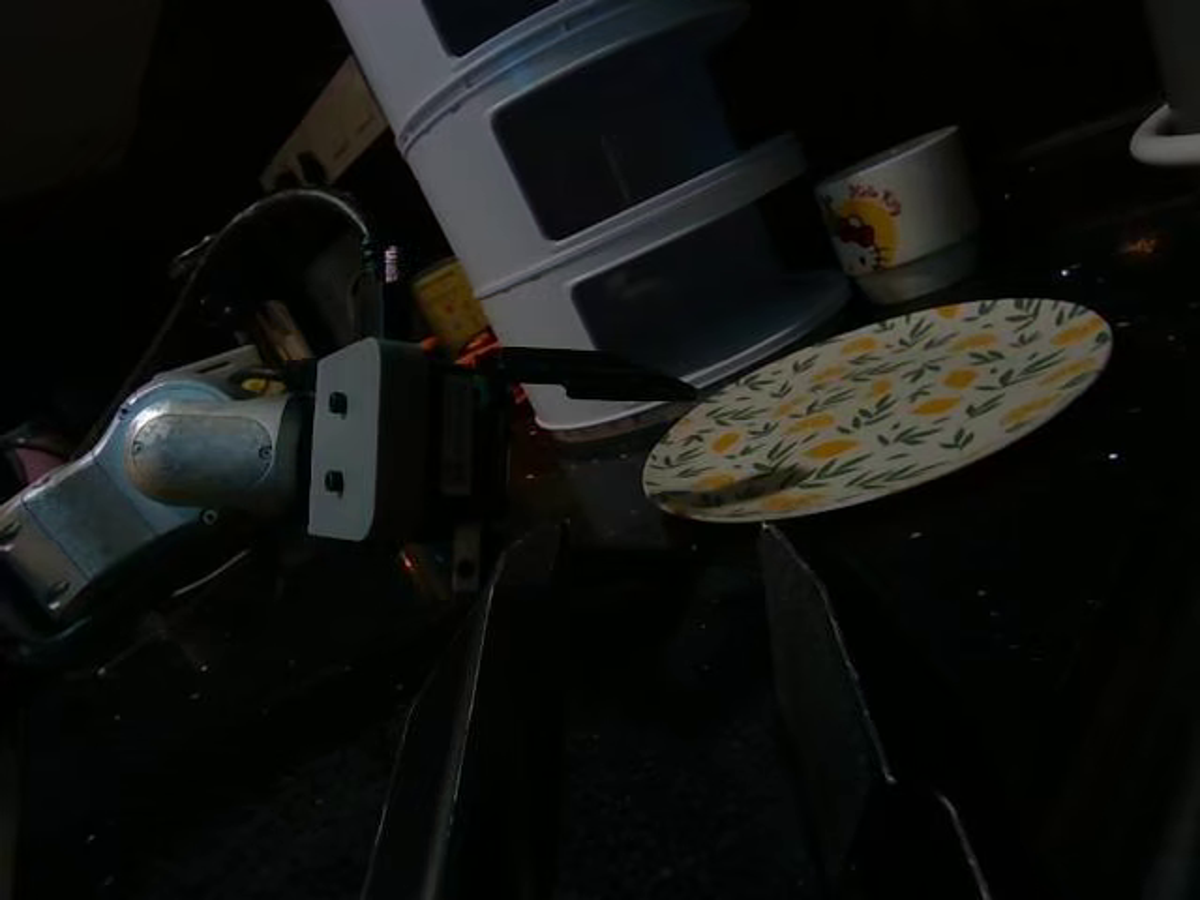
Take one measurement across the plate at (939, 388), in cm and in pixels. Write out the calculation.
Actual size ≈ 17.3 cm
Endpoints: (645, 491), (1109, 330)
Size in pixels = √((1109 - 645)² + (491 - 330)²) = 491 px
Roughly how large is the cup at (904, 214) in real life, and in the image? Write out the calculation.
Actual size ≈ 8.2 cm
Endpoints: (882, 151), (932, 291)
Size in pixels = √((932 - 882)² + (291 - 151)²) = 149 px
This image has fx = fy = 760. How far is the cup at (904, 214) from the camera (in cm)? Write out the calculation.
Distance = focal length · actual size / size in pixels = 760 · 8.2 / 149 = 41.8 cm
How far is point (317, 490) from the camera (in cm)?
21.8
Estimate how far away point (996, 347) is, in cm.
30.2
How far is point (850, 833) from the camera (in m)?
0.07
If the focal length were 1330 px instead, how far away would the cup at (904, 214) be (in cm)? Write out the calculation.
Distance = focal length · actual size / size in pixels = 1330 · 8.2 / 149 = 73.2 cm
